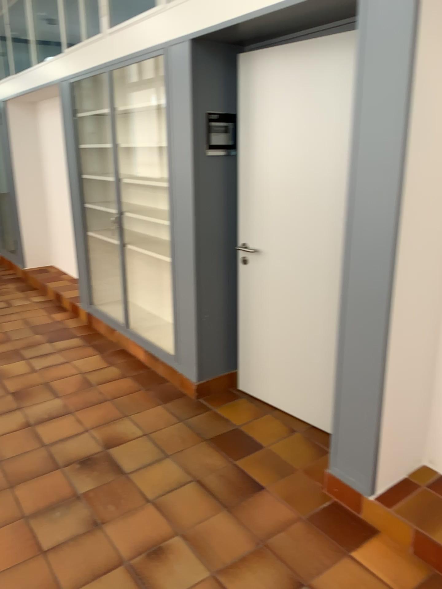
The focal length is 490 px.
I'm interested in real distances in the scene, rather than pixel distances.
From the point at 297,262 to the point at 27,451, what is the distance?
1.80 metres

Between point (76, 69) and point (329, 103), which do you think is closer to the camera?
point (329, 103)

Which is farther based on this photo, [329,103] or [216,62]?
[216,62]

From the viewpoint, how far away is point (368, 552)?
1.97m

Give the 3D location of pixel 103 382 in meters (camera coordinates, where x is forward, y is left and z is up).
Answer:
(3.44, 0.82, -0.66)

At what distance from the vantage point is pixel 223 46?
271 centimetres

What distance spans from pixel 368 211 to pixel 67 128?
128 inches

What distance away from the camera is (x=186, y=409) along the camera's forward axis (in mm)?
3088

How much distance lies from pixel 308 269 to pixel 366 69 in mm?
1137

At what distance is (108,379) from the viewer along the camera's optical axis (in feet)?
11.4

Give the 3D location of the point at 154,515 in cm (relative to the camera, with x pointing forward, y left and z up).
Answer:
(218, 29, -102)

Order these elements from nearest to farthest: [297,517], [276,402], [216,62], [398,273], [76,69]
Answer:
[398,273], [297,517], [216,62], [276,402], [76,69]

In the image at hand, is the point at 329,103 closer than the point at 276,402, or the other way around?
the point at 329,103

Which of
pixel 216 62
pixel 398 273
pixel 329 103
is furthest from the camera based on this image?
pixel 216 62

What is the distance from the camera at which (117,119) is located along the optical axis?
4.14 metres

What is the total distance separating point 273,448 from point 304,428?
0.90 ft

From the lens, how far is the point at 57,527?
2.11m

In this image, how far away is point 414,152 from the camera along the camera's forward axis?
6.09 feet

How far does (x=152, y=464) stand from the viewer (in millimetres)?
2535

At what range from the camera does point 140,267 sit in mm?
4227

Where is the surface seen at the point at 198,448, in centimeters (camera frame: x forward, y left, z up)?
(268, 12, -88)

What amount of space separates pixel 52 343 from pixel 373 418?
2934 mm

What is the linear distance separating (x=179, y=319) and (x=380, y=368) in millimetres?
1502
